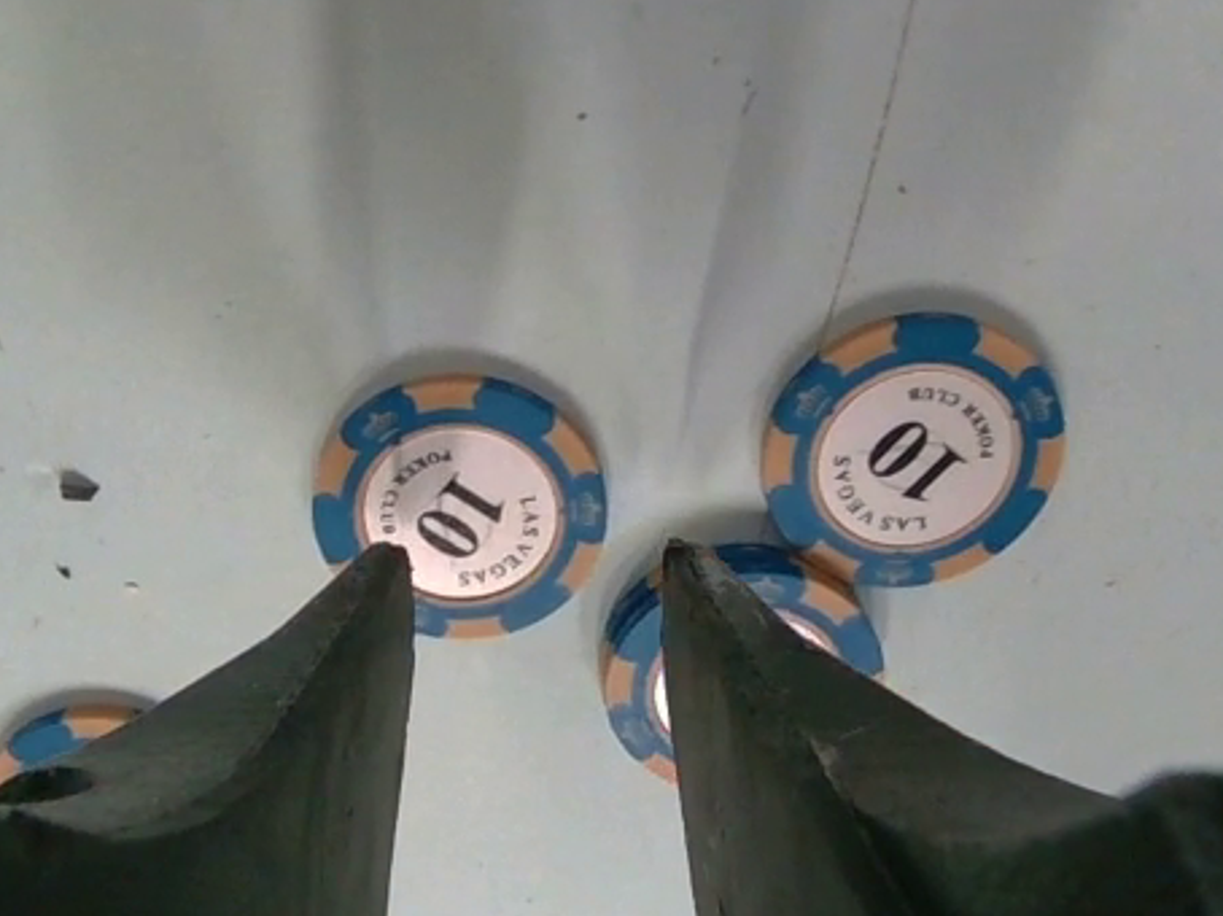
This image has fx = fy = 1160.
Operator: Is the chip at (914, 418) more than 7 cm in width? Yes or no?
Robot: No
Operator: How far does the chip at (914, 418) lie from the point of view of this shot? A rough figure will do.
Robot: About 15 cm
